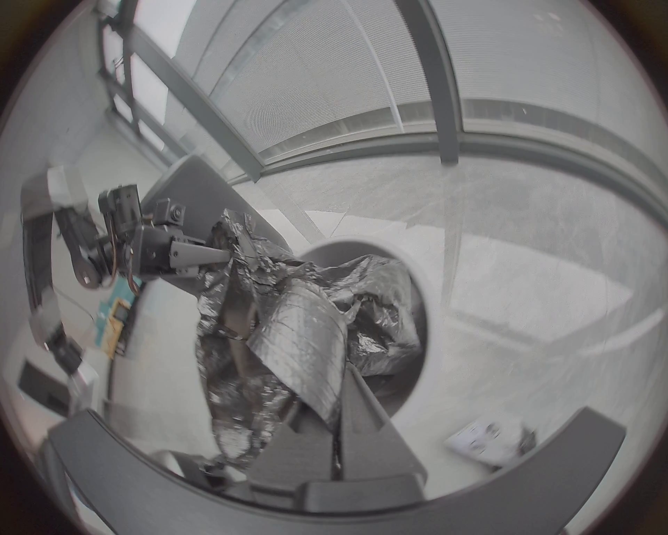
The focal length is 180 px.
- Depth check: is the surface at [360, 112] in front of the surface at [221, 193] from the camera's point of view? Answer yes or no.
- No
- Depth check: is the surface at [285, 169] in front of the surface at [388, 125] from the camera's point of view? Answer yes or no.
- No
- Depth check: is the surface at [437, 148] in front of the surface at [283, 182] from the camera's point of view? Answer yes or no.
- Yes
- Say how far the surface at [283, 182] is from the surface at [360, 112]. Reply in plain English.
- The actual distance between the surface at [283, 182] and the surface at [360, 112] is close to 62.7 cm.
